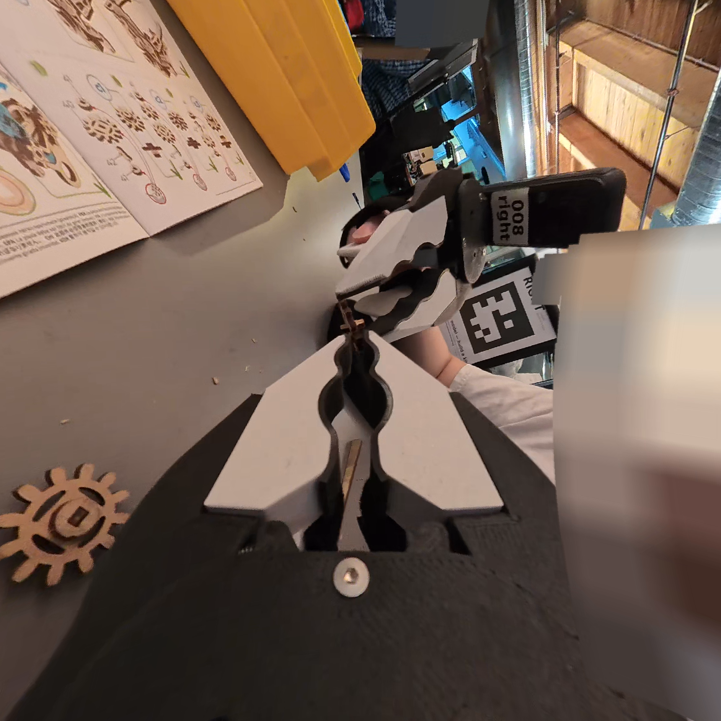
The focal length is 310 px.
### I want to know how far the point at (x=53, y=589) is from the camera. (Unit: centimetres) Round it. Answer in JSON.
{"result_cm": 8}

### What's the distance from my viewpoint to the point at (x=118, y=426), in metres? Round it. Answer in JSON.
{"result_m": 0.11}

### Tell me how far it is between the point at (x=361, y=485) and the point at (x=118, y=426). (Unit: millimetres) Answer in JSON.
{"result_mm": 188}

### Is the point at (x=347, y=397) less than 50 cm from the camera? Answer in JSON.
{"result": true}

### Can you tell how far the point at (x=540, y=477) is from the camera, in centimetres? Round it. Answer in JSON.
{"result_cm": 7}

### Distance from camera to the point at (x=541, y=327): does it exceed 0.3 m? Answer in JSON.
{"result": true}

